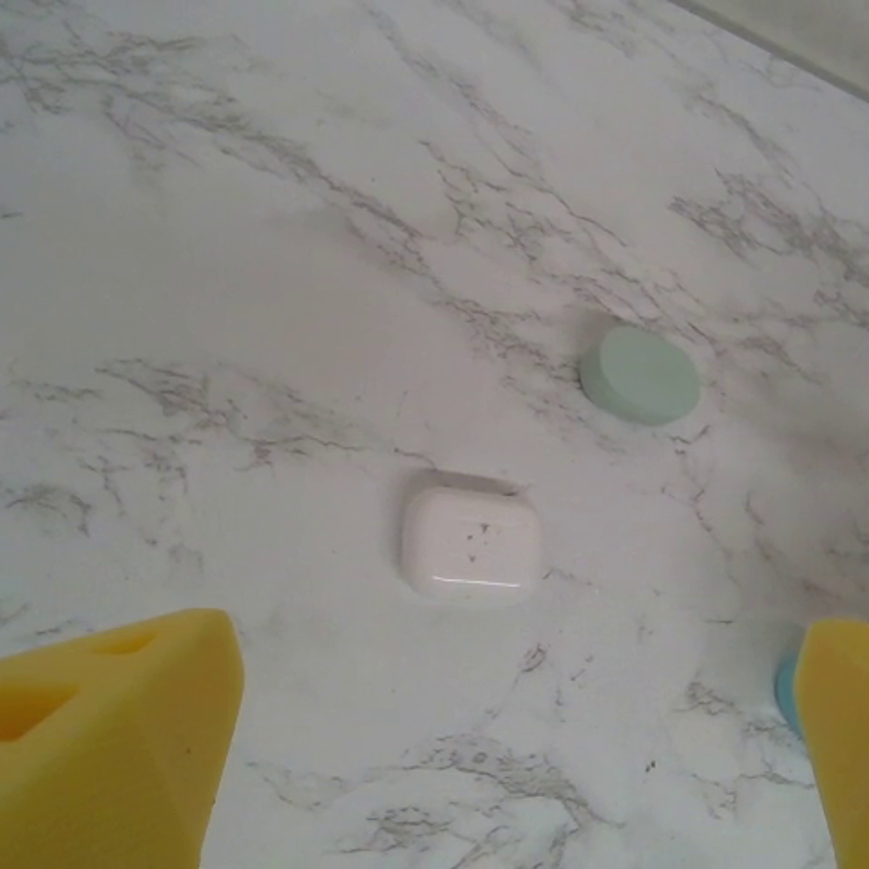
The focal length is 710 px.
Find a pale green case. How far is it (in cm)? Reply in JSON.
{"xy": [638, 377], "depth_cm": 33.7}
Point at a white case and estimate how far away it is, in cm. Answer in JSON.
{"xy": [469, 533], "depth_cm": 28.0}
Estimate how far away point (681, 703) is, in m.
0.324
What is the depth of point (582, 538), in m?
0.325
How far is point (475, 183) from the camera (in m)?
0.357
